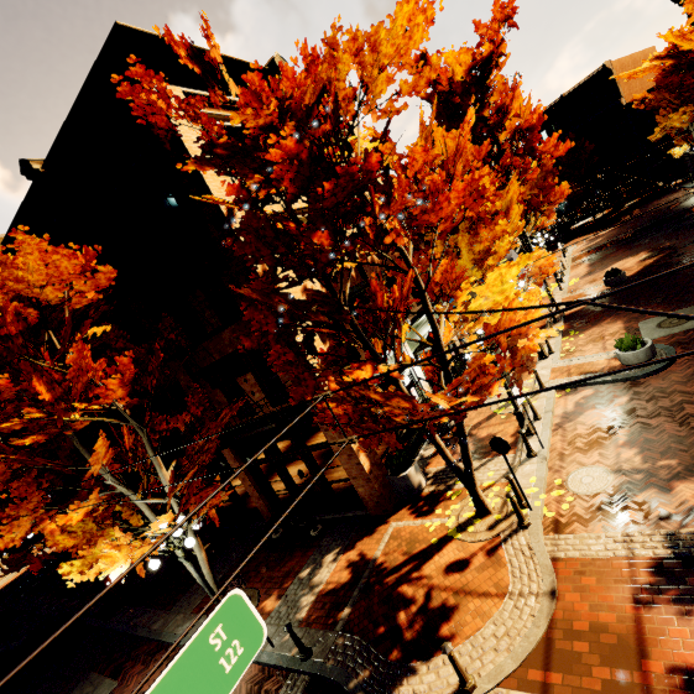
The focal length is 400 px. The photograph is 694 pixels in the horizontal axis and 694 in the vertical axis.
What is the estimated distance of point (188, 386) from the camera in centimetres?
1409

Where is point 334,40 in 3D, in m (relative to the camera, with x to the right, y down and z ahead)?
(-0.16, -4.47, 5.98)

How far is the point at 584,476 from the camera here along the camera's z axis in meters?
9.07

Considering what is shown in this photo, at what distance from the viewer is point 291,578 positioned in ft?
36.6

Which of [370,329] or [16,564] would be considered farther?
[16,564]

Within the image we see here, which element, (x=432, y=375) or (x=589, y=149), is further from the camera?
(x=589, y=149)

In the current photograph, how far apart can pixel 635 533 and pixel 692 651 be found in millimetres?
2230

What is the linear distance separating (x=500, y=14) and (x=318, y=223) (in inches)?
941

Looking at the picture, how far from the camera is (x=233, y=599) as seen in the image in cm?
273

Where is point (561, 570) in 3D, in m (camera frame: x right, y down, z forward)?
(4.05, 4.24, 7.15)

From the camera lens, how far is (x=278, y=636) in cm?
921

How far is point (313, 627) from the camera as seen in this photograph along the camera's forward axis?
8915 mm

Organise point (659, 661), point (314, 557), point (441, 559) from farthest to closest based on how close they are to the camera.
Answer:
point (314, 557) → point (441, 559) → point (659, 661)

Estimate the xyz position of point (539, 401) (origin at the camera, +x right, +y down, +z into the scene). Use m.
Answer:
(6.61, 1.87, 13.18)

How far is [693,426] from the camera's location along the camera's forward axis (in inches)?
346

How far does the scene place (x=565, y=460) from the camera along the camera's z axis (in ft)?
32.6

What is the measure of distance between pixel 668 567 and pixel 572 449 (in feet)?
13.7

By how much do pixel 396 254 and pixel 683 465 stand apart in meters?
13.0

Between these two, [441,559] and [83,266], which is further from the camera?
[83,266]

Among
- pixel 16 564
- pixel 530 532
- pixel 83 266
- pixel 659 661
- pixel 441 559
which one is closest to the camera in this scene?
pixel 659 661

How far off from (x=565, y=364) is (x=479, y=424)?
431 cm

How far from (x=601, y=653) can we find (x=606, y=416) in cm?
682

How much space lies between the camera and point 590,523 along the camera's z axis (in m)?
7.78
